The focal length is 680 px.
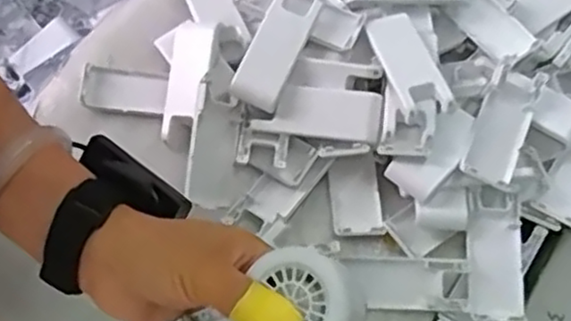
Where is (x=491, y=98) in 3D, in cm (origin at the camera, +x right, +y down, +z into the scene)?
(15.9, -4.8, 55.1)

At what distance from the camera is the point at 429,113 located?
53.1 cm

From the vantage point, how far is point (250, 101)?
1.745 feet

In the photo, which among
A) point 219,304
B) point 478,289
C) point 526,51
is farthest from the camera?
point 526,51

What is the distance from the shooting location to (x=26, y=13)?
2.581 feet

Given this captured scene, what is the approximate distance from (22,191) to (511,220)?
1.185 ft

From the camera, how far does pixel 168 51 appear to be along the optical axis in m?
0.566

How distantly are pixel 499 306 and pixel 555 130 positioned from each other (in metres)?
0.145

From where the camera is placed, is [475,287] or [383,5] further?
[383,5]

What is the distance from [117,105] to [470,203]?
29.1cm

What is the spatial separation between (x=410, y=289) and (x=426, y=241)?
1.57 inches

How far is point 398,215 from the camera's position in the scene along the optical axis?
1.789 ft

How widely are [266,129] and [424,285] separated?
169 mm

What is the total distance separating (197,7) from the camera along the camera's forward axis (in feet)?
1.881

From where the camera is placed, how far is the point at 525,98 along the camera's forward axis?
1.797 feet

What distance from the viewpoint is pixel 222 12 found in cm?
56.6

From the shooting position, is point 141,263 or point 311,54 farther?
point 311,54

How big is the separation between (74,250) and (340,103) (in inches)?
9.98

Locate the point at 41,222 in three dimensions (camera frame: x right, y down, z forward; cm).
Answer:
(-13.6, 3.4, 36.9)

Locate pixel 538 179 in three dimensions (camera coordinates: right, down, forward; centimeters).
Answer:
(19.3, 1.5, 54.8)

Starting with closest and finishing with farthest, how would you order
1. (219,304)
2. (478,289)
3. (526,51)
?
(219,304), (478,289), (526,51)

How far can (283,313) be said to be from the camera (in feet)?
1.080
